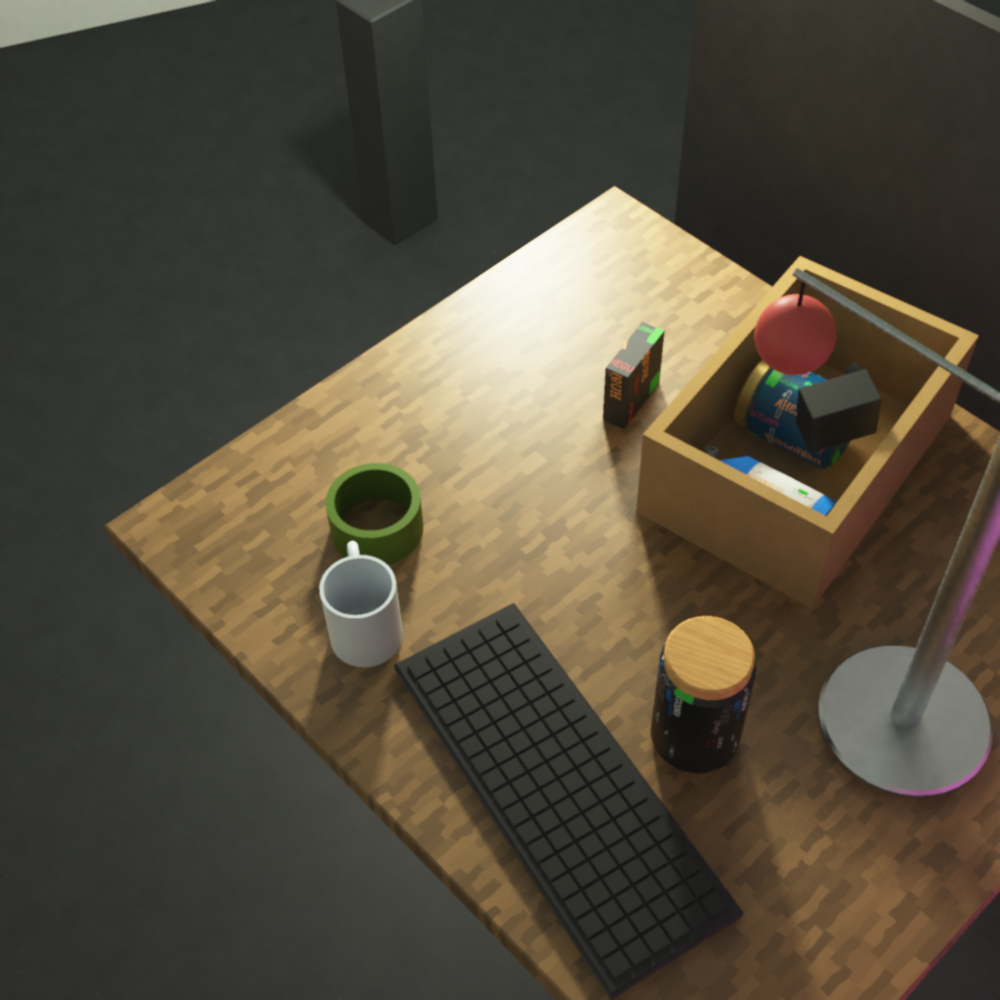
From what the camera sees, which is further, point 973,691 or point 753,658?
point 973,691

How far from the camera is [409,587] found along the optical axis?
137.1cm

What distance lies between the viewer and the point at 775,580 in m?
1.353

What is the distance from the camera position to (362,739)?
1.270m

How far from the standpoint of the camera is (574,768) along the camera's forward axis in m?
1.233

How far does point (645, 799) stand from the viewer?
1.213 m

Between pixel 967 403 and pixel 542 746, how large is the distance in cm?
76.3

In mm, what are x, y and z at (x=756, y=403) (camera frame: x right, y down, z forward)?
(258, -97, 1418)

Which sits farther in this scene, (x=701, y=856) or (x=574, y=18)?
(x=574, y=18)

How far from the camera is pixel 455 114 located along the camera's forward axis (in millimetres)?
3112

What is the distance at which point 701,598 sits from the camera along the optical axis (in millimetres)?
1356

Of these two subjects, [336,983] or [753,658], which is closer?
[753,658]

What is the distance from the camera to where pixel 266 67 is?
3234 mm

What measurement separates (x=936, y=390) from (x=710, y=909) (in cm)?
54.3

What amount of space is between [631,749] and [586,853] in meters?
0.116

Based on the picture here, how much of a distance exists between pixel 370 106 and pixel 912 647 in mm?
1688

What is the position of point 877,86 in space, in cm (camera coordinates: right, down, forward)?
(40.6, -44.5, 151.8)
